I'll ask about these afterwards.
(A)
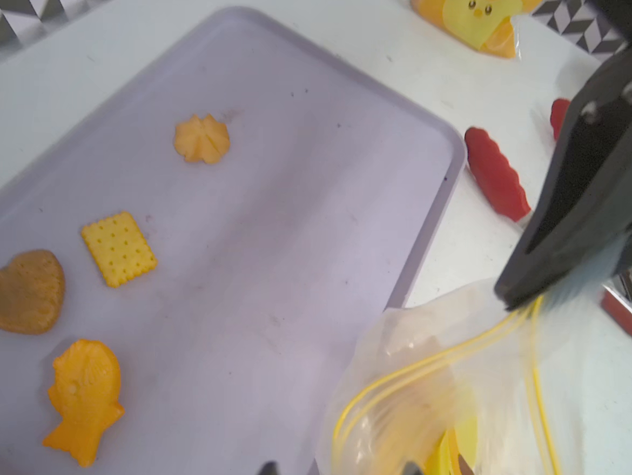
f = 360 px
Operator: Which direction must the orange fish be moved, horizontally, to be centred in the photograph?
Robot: right
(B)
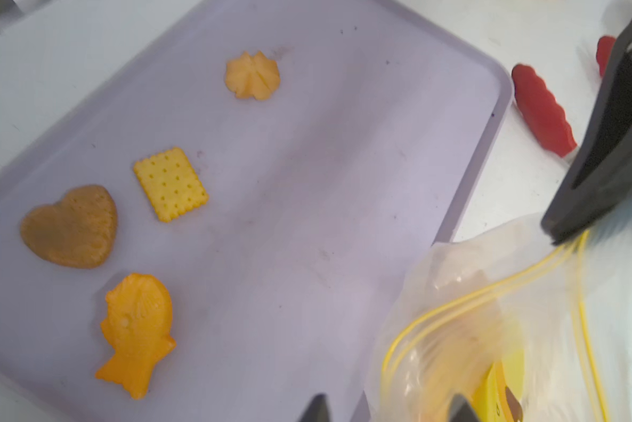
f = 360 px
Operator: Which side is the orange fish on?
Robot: left
